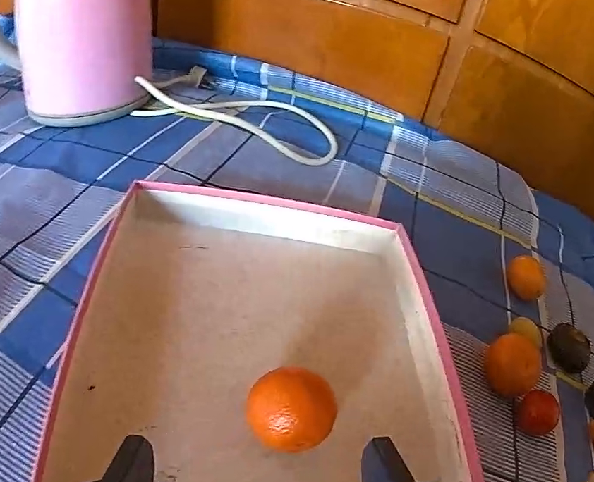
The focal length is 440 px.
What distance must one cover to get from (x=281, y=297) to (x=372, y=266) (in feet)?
0.26

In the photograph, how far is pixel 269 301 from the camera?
10.15 inches

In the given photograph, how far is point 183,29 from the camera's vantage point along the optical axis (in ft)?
1.72

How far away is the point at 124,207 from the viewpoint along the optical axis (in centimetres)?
25.4

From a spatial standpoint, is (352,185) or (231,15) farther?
(231,15)

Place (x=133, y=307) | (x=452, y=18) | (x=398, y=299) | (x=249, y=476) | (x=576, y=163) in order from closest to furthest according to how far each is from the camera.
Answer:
(x=249, y=476) → (x=133, y=307) → (x=398, y=299) → (x=452, y=18) → (x=576, y=163)

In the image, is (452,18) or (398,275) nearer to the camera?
(398,275)

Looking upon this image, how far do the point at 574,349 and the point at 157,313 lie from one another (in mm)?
307

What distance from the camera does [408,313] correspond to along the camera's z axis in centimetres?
27.2

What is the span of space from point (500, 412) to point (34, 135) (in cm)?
46.8

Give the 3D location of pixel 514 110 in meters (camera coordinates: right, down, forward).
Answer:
(0.274, -0.176, 0.487)

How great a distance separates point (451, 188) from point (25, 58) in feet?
1.50

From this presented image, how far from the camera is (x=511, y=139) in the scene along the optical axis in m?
0.51

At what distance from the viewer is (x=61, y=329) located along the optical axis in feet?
0.69

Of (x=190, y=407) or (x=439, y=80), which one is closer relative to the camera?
(x=190, y=407)

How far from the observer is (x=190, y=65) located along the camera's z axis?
535mm

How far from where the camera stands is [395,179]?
0.43 m

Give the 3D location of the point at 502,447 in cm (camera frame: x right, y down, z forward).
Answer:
(12.8, 11.7, 22.0)

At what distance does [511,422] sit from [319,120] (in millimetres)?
377

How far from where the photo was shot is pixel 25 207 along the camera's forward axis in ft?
0.93

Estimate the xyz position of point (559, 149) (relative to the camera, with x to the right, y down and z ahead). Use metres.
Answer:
(0.343, -0.137, 0.490)

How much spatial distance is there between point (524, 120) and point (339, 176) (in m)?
0.28

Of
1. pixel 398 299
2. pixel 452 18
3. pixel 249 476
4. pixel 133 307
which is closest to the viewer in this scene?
pixel 249 476
